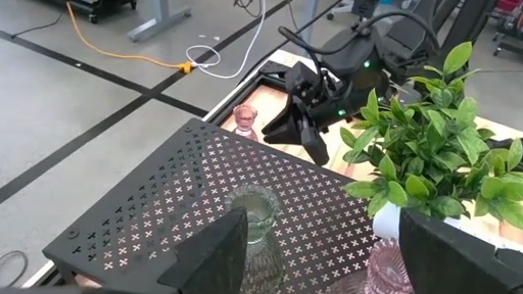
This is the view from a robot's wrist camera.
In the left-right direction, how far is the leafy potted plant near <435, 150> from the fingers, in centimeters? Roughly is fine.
Right by 9 centimeters.
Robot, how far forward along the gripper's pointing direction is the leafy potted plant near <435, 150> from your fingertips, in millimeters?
Approx. 133 millimeters.
